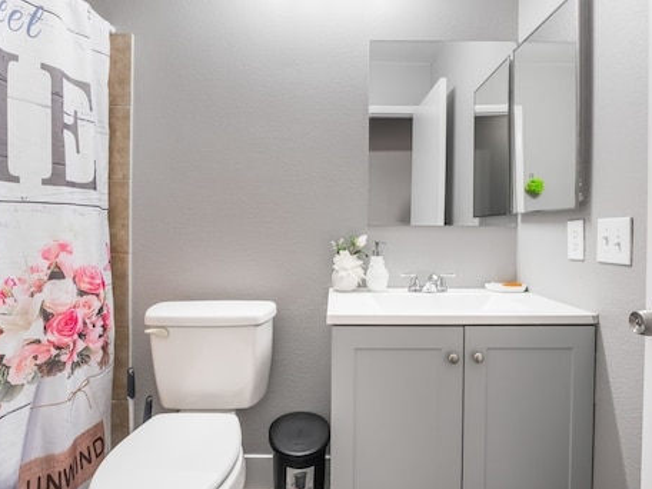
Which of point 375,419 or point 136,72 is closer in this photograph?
point 375,419

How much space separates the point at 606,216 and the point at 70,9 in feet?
5.88

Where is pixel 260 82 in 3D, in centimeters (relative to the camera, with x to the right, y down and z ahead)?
(-27, -67, 165)

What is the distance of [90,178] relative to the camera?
143cm

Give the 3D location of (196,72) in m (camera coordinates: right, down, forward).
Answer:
(-0.54, -0.72, 1.65)

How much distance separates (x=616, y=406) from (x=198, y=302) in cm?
140

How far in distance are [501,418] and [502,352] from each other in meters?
0.19

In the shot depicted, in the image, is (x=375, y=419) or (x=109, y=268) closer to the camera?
(x=375, y=419)

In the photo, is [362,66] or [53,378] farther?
[362,66]

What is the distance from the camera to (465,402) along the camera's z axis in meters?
1.19

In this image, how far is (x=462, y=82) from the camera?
164cm

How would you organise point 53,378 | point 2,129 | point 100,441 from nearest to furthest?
point 2,129 < point 53,378 < point 100,441

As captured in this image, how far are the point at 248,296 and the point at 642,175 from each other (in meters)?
1.36

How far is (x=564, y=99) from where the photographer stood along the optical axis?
4.14 ft

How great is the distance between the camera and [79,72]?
1.36 metres

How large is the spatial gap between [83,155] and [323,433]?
1291 mm

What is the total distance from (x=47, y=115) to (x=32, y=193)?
0.82ft

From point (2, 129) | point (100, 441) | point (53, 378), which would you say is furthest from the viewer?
point (100, 441)

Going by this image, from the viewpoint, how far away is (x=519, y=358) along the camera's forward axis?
1.18 m

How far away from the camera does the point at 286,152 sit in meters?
1.66

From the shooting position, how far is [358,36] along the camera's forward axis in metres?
1.65

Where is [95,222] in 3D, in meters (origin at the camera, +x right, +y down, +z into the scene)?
(-0.83, -0.08, 1.45)

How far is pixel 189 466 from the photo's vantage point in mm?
1076
